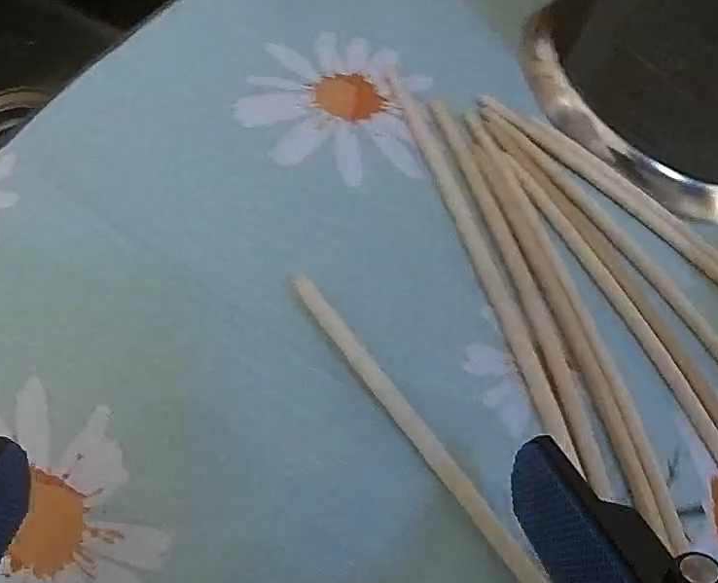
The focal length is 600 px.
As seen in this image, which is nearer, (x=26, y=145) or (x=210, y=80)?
(x=26, y=145)

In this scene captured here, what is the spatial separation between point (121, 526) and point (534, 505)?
90 mm

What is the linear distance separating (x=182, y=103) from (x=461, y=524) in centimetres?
14.7

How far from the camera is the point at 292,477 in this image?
0.134 meters

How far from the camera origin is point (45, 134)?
165 millimetres

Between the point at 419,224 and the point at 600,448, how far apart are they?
0.263ft

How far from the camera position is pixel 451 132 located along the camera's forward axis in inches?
7.28

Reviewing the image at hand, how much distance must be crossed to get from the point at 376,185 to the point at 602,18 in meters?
0.093

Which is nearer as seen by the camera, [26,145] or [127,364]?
[127,364]

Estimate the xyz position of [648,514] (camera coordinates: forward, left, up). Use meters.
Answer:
(0.138, -0.078, -0.058)

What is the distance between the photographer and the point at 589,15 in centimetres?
17.2

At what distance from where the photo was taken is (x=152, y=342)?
14.3 centimetres

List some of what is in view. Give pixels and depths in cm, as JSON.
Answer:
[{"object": "daisy cloth", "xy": [173, 323], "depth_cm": 14.6}]

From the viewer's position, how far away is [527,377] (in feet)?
0.500

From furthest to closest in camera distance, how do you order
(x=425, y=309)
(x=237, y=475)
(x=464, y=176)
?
(x=464, y=176) → (x=425, y=309) → (x=237, y=475)

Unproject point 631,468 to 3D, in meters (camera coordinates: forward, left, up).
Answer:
(0.143, -0.074, -0.046)

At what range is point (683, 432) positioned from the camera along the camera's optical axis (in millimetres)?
152

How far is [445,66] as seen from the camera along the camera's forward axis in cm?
20.2
